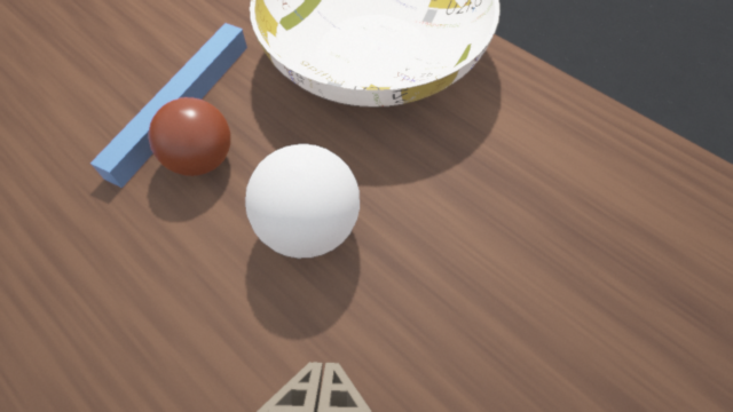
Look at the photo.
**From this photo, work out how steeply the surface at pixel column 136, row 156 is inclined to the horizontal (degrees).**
90 degrees.

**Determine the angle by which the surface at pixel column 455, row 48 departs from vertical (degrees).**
54 degrees.

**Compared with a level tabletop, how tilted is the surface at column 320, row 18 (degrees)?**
31 degrees.

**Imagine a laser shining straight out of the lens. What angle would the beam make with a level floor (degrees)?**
59 degrees.

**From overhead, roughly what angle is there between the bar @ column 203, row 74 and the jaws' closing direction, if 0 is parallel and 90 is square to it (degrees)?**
65 degrees.

